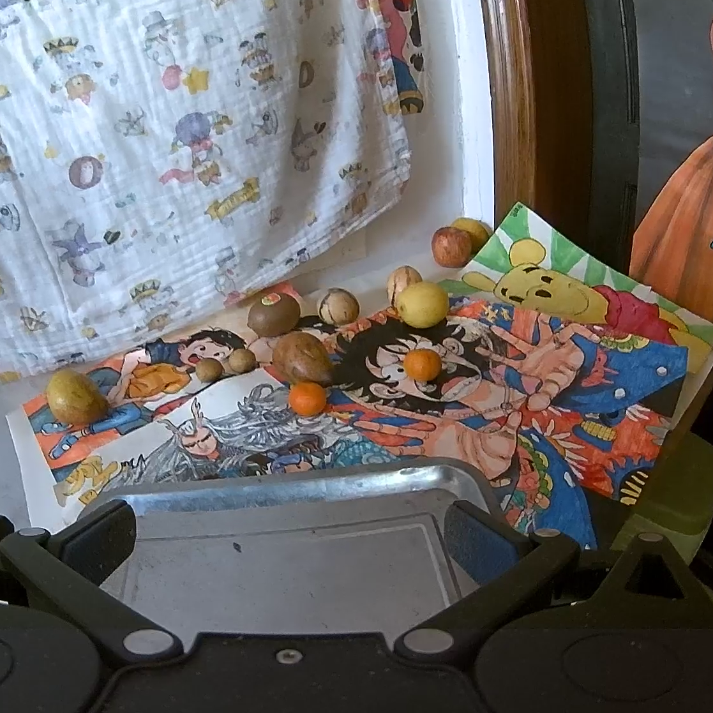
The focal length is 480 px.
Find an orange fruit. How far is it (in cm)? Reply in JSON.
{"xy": [307, 397], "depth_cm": 43.4}
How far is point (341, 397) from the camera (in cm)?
46.1
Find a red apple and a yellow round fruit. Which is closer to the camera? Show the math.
Red apple: pixel (452, 244), depth ≈ 66.0 cm
Yellow round fruit: pixel (424, 307), depth ≈ 52.8 cm
Depths: 52.8 < 66.0
Closer to the camera: yellow round fruit
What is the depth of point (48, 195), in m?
0.415
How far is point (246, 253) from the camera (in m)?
0.559
